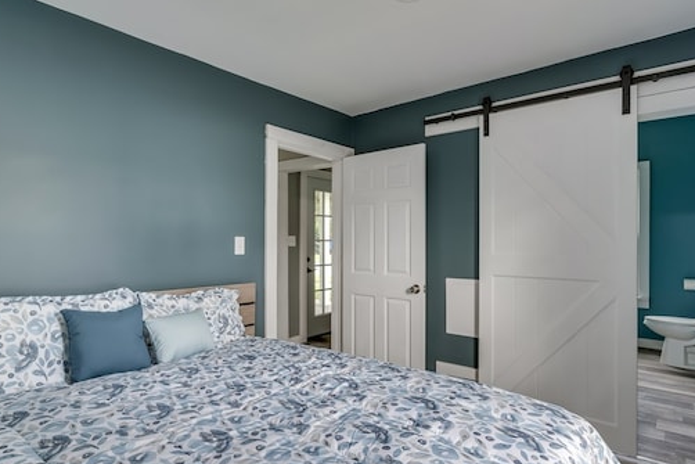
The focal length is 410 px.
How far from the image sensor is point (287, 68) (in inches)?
119

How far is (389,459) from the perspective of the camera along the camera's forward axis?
1.13 m

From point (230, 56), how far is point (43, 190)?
1.44 m

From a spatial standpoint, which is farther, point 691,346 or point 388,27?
point 691,346

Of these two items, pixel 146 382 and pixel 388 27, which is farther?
pixel 388 27

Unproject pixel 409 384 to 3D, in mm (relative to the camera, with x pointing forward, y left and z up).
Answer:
(1752, -260, -648)

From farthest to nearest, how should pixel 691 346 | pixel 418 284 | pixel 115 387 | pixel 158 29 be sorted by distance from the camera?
pixel 691 346
pixel 418 284
pixel 158 29
pixel 115 387

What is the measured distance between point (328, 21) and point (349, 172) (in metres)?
1.69

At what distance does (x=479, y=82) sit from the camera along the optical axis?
3317mm

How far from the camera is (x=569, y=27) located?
2475 millimetres

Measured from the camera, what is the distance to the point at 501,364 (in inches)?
124

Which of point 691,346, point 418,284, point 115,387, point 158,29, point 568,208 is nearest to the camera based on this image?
point 115,387

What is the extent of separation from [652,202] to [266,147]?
4.65 metres

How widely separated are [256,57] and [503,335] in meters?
2.69

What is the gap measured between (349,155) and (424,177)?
956 millimetres

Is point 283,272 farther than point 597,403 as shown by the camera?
Yes

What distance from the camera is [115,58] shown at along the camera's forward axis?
2423 millimetres

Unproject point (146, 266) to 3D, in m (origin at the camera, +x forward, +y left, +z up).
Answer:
(2.52, 1.25, -0.22)

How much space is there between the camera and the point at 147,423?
4.47 feet

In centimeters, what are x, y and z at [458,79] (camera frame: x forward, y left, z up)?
(327, -86, 118)

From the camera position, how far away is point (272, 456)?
1153mm

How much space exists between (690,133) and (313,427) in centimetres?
555

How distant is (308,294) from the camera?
5.45m
